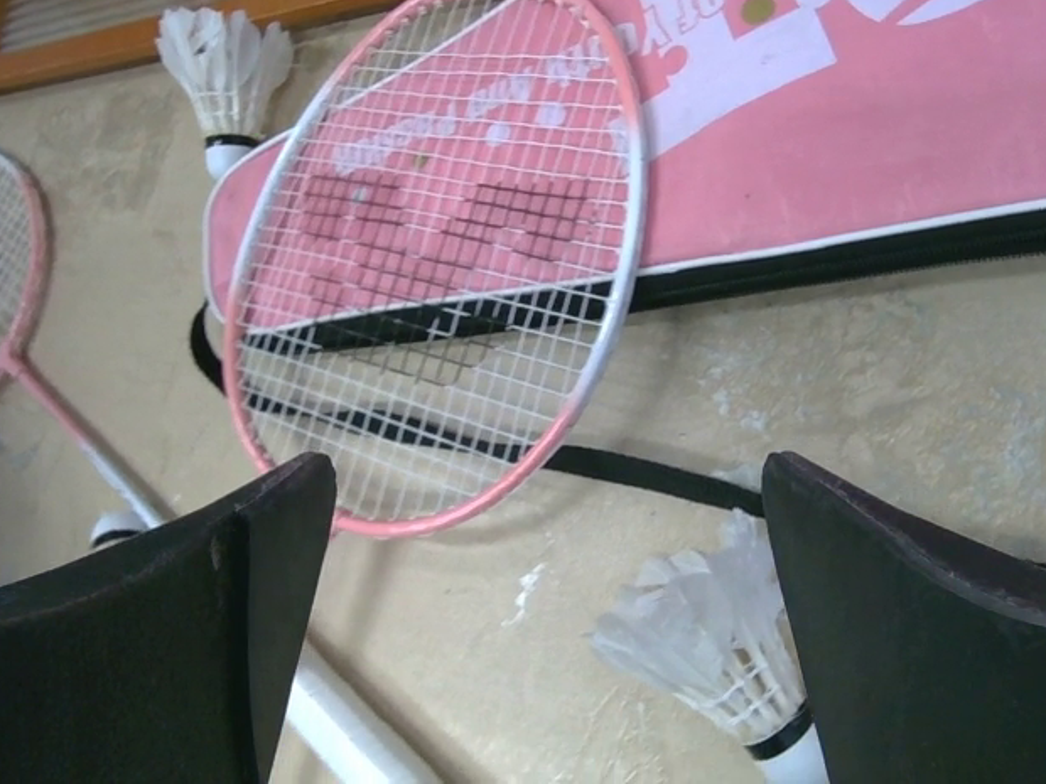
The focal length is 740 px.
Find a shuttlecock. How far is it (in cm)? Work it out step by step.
Location: (226, 59)
Opposite edges: (189, 95), (293, 50)
Size in pixels = sqrt((293 - 189)^2 + (95 - 50)^2) = 113 px
True size ≈ 5.8 cm
Distance from the camera = focal length * true size / size in pixels = 740 * 5.8 / 113 = 38.0 cm
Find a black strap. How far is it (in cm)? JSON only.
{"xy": [598, 464], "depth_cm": 27.8}
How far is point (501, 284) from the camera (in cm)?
28.5
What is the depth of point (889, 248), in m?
0.231
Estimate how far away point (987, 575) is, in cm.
8.4
